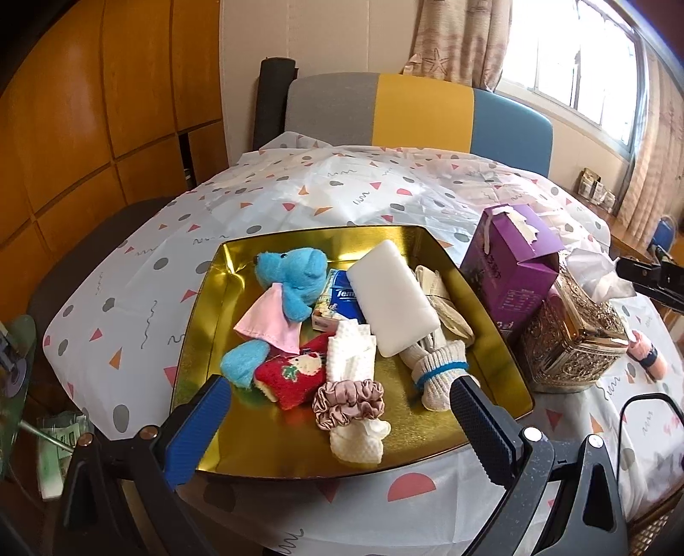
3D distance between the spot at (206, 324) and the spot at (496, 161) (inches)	39.8
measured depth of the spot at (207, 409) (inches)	3.3
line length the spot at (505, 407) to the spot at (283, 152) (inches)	37.8
